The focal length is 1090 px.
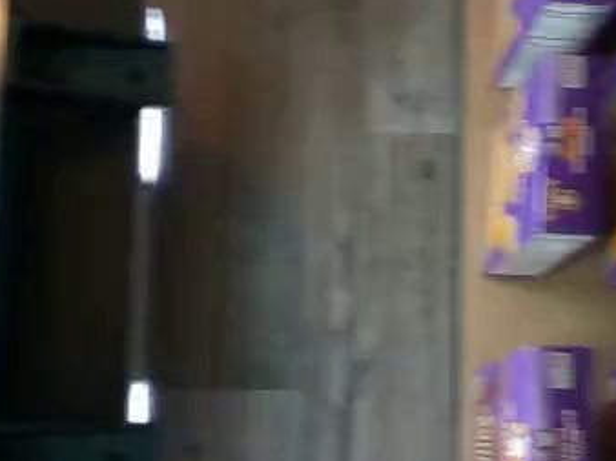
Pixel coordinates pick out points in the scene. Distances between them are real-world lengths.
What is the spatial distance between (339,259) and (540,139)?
30.1cm

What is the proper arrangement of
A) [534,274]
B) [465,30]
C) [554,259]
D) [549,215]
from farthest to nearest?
1. [465,30]
2. [534,274]
3. [554,259]
4. [549,215]

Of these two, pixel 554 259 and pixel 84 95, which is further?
pixel 554 259

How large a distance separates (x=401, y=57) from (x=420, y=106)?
0.054m

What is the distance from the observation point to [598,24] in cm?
83.7

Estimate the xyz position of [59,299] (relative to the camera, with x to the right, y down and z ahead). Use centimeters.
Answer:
(-15.2, 4.3, 69.2)

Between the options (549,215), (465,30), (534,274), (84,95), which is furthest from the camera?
(465,30)

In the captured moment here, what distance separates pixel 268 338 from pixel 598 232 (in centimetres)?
36.2

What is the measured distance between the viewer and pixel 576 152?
0.780 m

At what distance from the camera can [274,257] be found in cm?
103.7

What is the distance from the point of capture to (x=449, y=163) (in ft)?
3.474

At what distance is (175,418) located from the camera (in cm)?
100.1

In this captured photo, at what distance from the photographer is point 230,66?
1078 millimetres

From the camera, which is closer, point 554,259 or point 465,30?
point 554,259

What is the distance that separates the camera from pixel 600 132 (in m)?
0.782

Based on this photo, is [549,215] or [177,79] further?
[177,79]

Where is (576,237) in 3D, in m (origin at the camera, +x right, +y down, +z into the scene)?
(0.194, 0.005, 0.779)

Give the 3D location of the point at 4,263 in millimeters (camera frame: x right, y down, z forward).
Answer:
(-179, 20, 673)

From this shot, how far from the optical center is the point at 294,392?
100.9cm

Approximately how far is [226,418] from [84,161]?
36.8 centimetres

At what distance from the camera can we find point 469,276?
0.966 metres

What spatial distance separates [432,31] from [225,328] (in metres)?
0.358

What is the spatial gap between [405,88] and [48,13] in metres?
0.428
